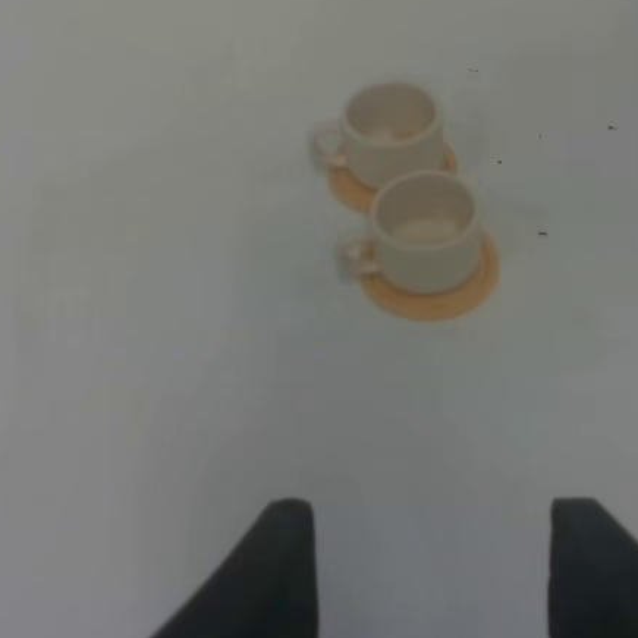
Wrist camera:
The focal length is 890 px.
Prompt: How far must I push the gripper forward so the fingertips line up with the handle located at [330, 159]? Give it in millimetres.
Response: 287 millimetres

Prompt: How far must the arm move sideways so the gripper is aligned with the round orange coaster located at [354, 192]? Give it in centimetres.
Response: left by 2.9 centimetres

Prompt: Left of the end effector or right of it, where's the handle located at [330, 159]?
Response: left

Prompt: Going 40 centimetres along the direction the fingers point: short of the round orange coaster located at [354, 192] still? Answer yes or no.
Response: no

